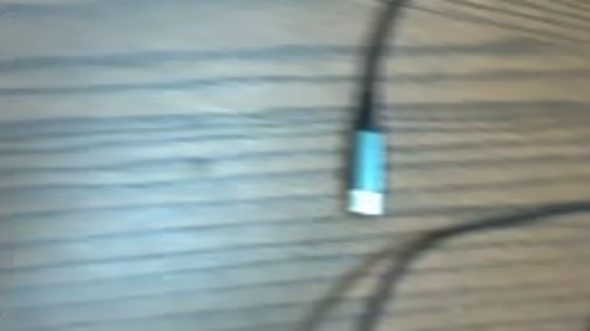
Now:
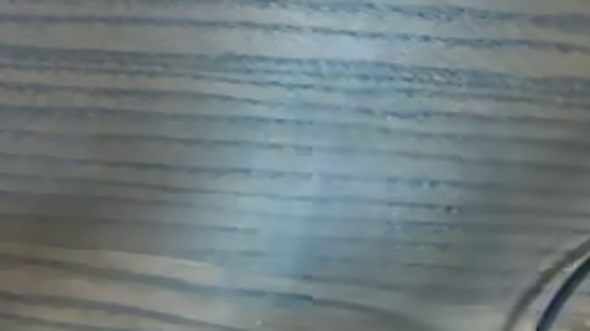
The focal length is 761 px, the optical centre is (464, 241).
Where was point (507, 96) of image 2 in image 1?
[224, 135]
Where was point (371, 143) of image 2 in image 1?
[79, 202]
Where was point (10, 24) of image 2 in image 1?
out of view
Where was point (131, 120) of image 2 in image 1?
out of view
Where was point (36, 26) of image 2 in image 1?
out of view
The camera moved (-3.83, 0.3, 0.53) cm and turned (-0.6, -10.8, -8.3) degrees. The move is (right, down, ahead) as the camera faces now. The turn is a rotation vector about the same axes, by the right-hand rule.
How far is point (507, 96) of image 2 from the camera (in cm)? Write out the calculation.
Same point in image 1: (224, 135)
Lens distortion: small
With the camera's turn undone = (224, 135) rotated by (0.6, 10.8, 8.3) degrees = (391, 109)
Shift in x = 391 - 507 = -116 px
Pixels from centre = 391 - 464 = -73 px
Depth = (focal length · move right - pixels from centre · move ahead) / shift = (761 · (-3.83) - (-73) · 0.53) / (-116) = (-2914.63 - (-38.69)) / (-116) = -2875.94 / (-116) = 24.8 cm
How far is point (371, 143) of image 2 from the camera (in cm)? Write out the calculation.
Same point in image 1: (79, 202)
Lens distortion: small
With the camera's turn undone = (79, 202) rotated by (0.6, 10.8, 8.3) degrees = (254, 156)
Shift in x = 254 - 371 = -117 px
Pixels from centre = 254 - 464 = -210 px
Depth = (focal length · move right - pixels from centre · move ahead) / shift = (761 · (-3.83) - (-210) · 0.53) / (-117) = (-2914.63 - (-111.3)) / (-117) = -2803.33 / (-117) = 24.0 cm
